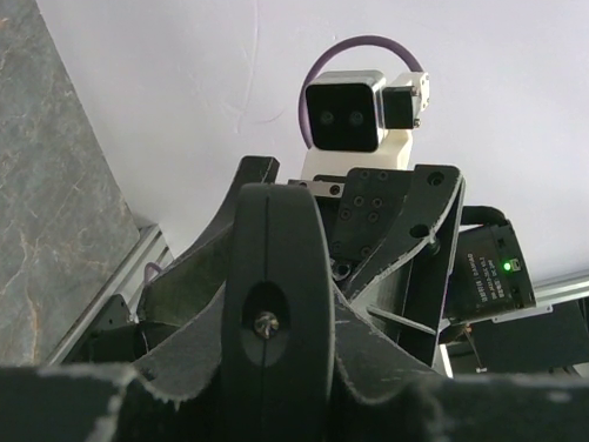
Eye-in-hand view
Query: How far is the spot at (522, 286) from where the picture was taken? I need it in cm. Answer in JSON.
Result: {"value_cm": 29.2}
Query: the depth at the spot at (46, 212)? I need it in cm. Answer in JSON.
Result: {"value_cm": 56.6}
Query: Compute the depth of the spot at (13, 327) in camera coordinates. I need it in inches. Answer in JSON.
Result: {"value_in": 18.7}
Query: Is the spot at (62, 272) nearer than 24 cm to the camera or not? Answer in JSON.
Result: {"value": false}
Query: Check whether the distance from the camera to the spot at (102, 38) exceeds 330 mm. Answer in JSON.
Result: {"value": true}
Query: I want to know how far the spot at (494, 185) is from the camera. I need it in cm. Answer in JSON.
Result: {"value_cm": 79.8}
